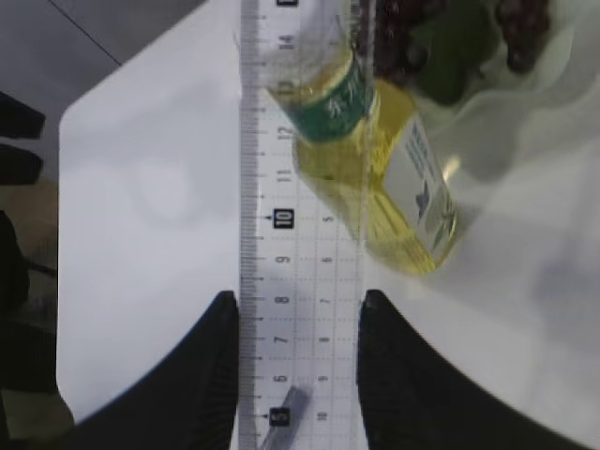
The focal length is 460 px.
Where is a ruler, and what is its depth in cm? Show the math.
Location: (301, 285)
Edges: (241, 224), (343, 224)
Span in pixels = 343 - 241 = 102 px
Real span ≈ 2.4 cm
Depth = focal length × real span / span in pixels = 460 × 2.4 / 102 = 10.8 cm
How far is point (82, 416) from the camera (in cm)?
40.8
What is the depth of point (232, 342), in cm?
9.9
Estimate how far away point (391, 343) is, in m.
0.090
